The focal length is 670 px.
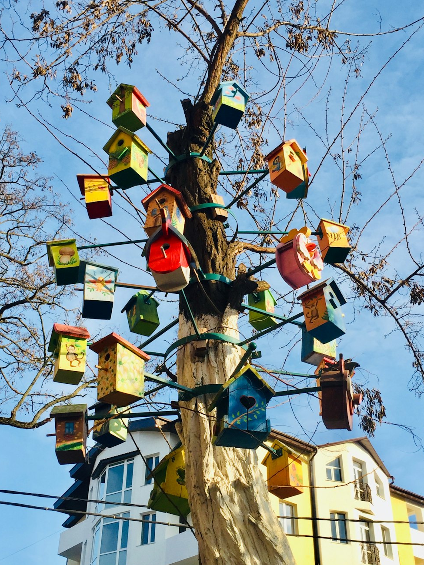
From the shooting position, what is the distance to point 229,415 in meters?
4.08

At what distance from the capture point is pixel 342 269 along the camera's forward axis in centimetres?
648

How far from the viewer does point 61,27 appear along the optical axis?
665 cm

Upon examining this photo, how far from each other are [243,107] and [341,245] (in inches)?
54.8

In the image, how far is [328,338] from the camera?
4859 mm

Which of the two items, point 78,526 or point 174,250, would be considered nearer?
point 174,250

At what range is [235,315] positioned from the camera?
4992mm

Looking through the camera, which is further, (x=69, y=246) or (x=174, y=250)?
(x=69, y=246)

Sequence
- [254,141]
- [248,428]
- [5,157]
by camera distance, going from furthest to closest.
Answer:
[5,157]
[254,141]
[248,428]

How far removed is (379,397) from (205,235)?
2.96m

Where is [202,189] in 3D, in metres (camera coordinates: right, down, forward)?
(-0.08, -0.77, 5.52)

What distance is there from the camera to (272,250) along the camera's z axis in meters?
6.01

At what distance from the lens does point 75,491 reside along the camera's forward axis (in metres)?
24.3

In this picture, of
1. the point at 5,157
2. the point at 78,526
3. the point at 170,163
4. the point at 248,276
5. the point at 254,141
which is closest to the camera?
the point at 248,276

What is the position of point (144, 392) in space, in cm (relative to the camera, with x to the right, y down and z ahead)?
(-45, 73, 442)

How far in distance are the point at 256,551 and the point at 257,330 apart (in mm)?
2954

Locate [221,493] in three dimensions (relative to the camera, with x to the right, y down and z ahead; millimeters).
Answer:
(58, 1281, 4029)

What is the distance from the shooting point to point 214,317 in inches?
194

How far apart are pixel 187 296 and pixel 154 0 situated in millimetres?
3930

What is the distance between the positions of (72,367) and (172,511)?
1464 mm

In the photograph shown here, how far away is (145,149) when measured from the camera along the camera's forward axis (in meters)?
5.24

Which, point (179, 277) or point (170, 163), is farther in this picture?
point (170, 163)

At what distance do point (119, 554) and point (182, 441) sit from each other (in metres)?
15.5
